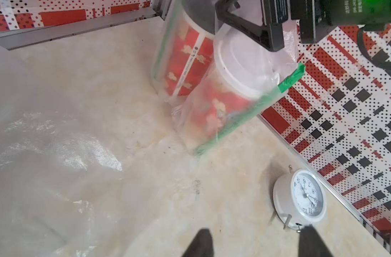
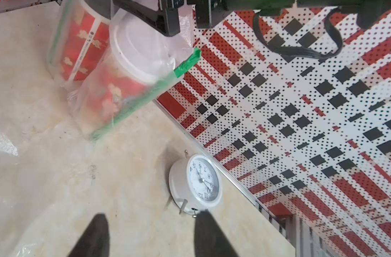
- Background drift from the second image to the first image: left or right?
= right
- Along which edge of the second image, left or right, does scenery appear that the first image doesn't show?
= right
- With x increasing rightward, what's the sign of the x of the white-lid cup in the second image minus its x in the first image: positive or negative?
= negative
